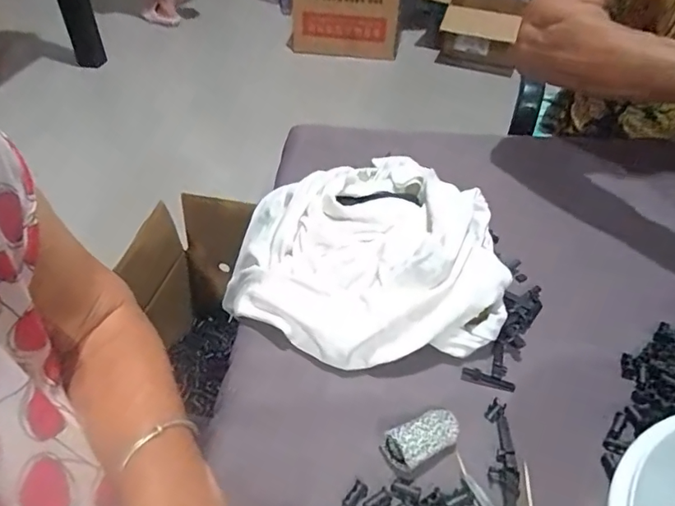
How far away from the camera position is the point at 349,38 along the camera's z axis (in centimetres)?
189.8

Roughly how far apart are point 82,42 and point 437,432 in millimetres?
1864

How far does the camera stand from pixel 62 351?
1.003 ft

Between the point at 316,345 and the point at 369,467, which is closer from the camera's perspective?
the point at 369,467

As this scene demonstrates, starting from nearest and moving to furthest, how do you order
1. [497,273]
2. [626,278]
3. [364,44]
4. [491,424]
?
[491,424], [497,273], [626,278], [364,44]

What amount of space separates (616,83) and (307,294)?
30.4 centimetres

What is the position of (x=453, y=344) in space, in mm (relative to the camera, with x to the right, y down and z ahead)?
(81, 64, 355)

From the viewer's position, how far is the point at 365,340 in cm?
34.1

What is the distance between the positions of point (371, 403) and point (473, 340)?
0.280 feet

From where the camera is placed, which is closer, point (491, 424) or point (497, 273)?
point (491, 424)

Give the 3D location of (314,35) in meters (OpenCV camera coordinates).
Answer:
(-0.091, -0.864, 2.016)

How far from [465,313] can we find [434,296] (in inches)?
0.95

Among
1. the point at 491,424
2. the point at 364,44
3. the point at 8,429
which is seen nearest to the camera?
the point at 8,429

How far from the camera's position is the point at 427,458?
29.6 cm

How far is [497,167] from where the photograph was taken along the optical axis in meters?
0.543

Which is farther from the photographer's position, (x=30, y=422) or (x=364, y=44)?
(x=364, y=44)

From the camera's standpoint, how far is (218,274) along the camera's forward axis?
90.7cm

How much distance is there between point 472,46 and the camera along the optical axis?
1.848m

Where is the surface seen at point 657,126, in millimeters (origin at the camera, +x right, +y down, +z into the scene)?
(359, -142, 571)

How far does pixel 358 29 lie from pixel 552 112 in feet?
3.888

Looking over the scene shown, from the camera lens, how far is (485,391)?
340 mm

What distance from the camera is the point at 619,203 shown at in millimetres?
482

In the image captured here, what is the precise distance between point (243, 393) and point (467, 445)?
14.8cm
